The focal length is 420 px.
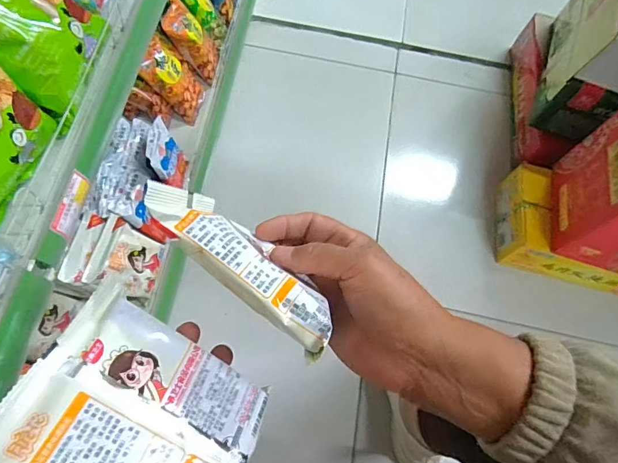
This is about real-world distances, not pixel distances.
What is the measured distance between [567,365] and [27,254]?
0.443 metres

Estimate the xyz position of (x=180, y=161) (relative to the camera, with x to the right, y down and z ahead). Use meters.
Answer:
(-0.232, -0.125, 0.729)

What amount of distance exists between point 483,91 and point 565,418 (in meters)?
1.042

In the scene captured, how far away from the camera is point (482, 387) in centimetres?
24.4

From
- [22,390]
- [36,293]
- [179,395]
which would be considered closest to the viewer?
[22,390]

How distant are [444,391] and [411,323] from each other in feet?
0.149

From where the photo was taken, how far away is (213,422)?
22.6 cm

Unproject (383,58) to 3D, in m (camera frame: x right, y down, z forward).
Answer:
(0.188, -0.452, 1.118)

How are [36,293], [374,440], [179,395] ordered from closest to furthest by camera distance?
[179,395] < [36,293] < [374,440]

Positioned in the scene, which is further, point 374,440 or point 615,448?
point 374,440

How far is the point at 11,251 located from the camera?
0.372 meters

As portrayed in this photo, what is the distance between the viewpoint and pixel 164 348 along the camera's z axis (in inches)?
9.10

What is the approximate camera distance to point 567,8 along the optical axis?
3.365 ft

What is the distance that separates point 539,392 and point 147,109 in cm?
77.8

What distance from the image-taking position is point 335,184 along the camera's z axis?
0.988 metres

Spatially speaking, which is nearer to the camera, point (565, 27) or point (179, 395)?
point (179, 395)

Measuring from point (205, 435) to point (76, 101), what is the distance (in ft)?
1.257

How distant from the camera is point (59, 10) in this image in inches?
16.06

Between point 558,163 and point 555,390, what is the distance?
0.756 metres

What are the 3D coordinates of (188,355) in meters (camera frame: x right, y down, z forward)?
(-0.071, 0.072, 0.237)

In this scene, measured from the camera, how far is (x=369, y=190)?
3.241 feet

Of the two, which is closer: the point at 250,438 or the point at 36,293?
the point at 250,438

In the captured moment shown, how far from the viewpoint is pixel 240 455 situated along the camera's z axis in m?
0.226
